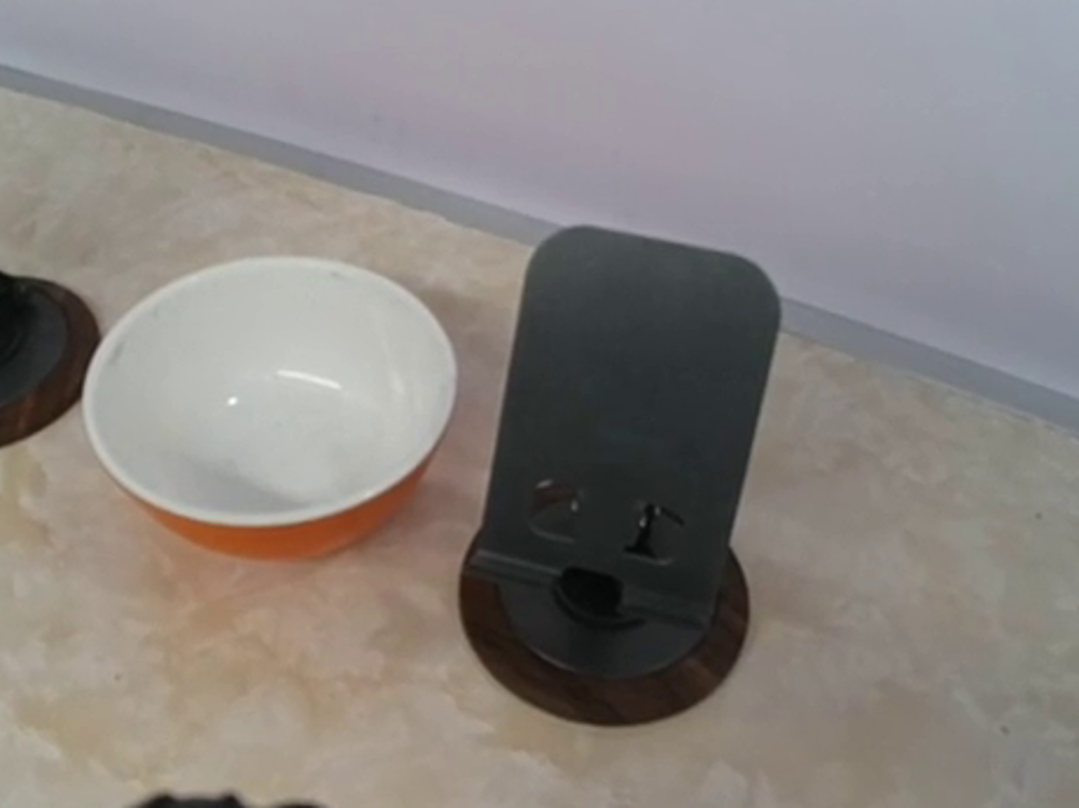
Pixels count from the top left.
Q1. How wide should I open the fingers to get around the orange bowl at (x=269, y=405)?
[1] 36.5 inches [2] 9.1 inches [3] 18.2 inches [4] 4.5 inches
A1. 4

